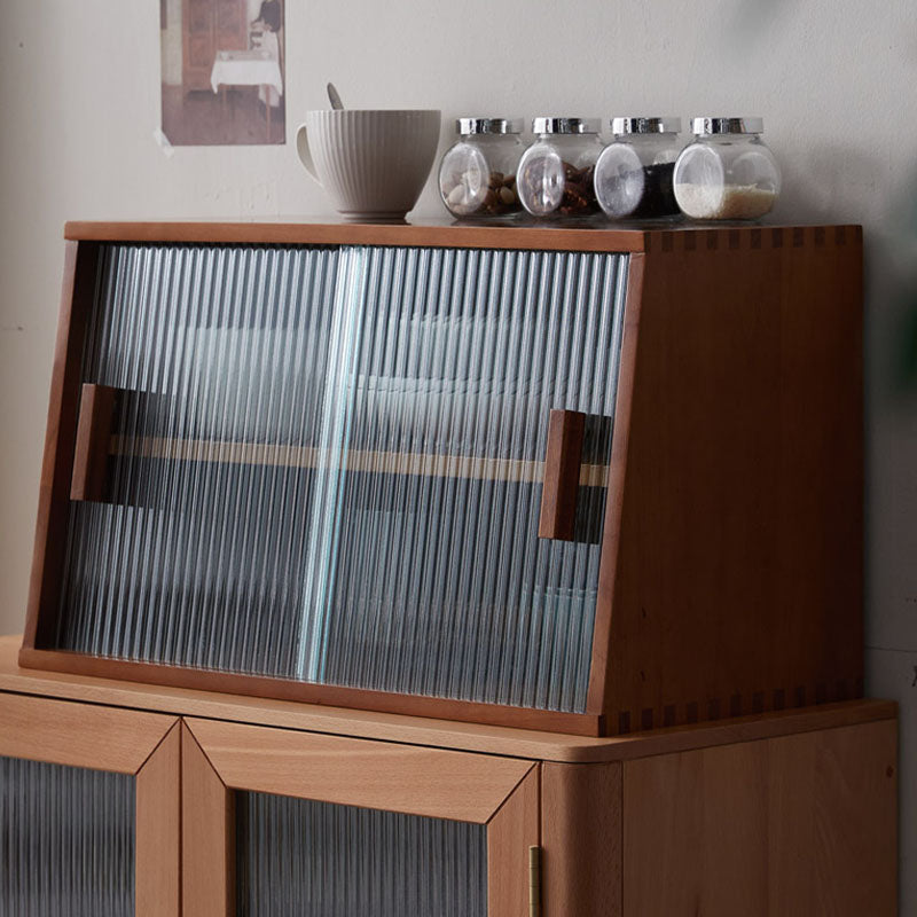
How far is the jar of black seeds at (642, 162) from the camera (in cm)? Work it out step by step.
Edge pixels: (637, 116), (636, 217)
True span ≈ 8.3 cm
Apparent span = √((637 − 636)² + (217 − 116)²) = 101 px
Focal length ≈ 3370 px
Distance = focal length × true span ÷ apparent span = 3370 × 8.3 ÷ 101 = 276.9 cm
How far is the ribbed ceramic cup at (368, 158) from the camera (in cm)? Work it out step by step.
Edge pixels: (295, 140), (439, 140)
True span ≈ 12.5 cm
Apparent span = 439 − 295 = 144 px
Distance = focal length × true span ÷ apparent span = 3370 × 12.5 ÷ 144 = 292.5 cm
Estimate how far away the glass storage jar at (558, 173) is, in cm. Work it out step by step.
Edge pixels: (558, 116), (558, 216)
True span ≈ 8.4 cm
Apparent span = 216 − 116 = 100 px
Distance = focal length × true span ÷ apparent span = 3370 × 8.4 ÷ 100 = 283.1 cm
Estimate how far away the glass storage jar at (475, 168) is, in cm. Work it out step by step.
Edge pixels: (479, 117), (479, 216)
True span ≈ 8.5 cm
Apparent span = 216 − 117 = 99 px
Distance = focal length × true span ÷ apparent span = 3370 × 8.5 ÷ 99 = 289.3 cm
